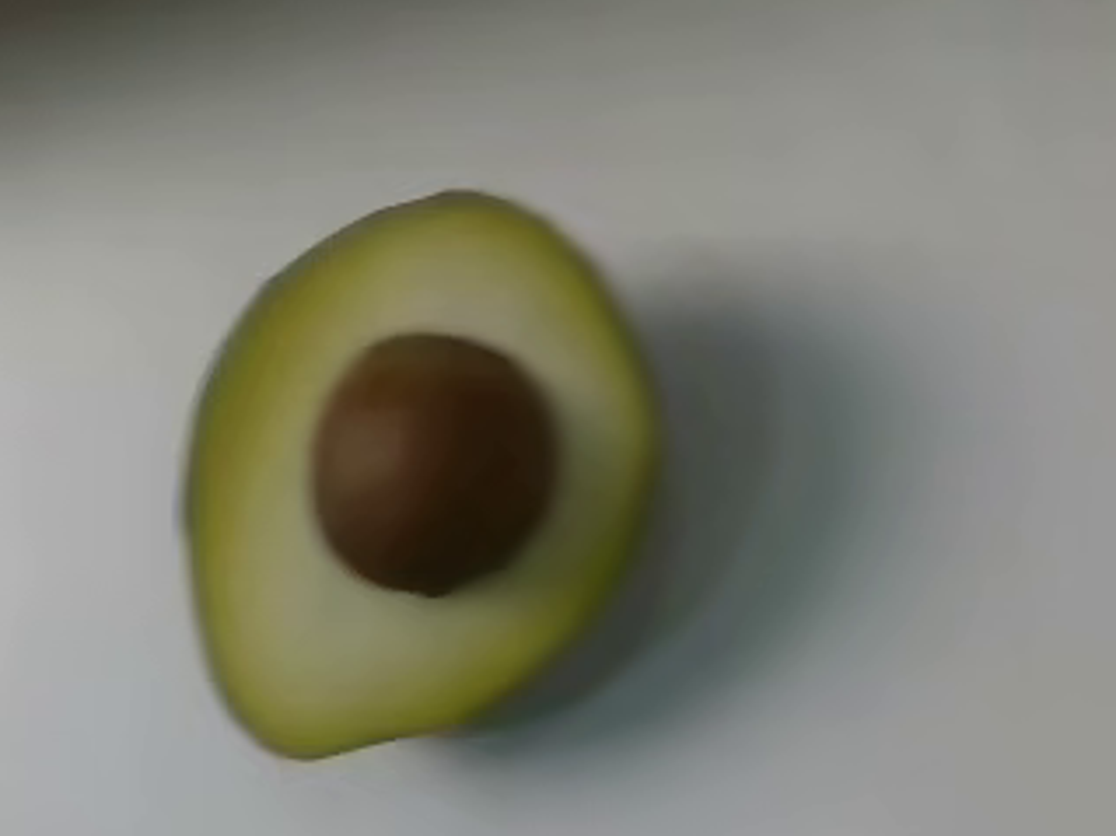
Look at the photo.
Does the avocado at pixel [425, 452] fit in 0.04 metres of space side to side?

no

